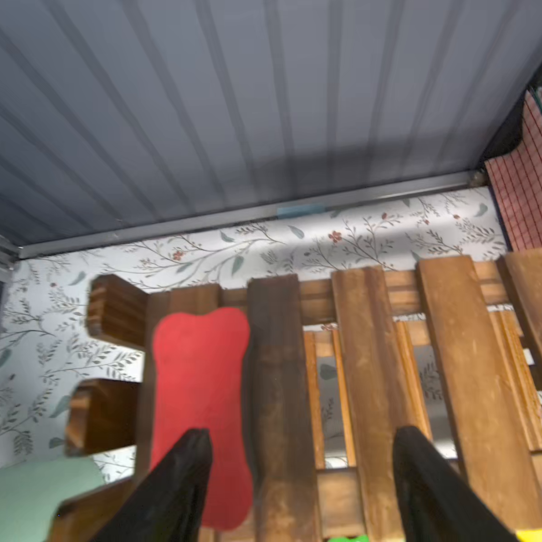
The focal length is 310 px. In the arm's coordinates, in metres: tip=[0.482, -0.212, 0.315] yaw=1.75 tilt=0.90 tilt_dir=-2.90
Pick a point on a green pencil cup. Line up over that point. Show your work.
Green pencil cup: at (1, 504)
Where the gripper would land: (303, 436)
Error right in the image ≈ -0.260 m
Error up in the image ≈ -0.055 m
Image right, in the arm's axes = (cos(yaw), sin(yaw)) = (cos(1.75), sin(1.75)) = (-0.178, 0.984)
Image up, in the arm's axes = (-sin(yaw), cos(yaw)) = (-0.984, -0.178)
Move = error right · image right + error up · image up = -0.260 · (-0.178, 0.984) + (-0.055) · (-0.984, -0.178) = (0.100, -0.246) m
New position = tip + move = (0.482, -0.212) + (0.100, -0.246) = (0.582, -0.458) m
Distance to move = √(0.100² + (-0.246)²) = 0.266 m
Lined up already (within 0.02 m)? 0.266 ≥ 0.02, so no
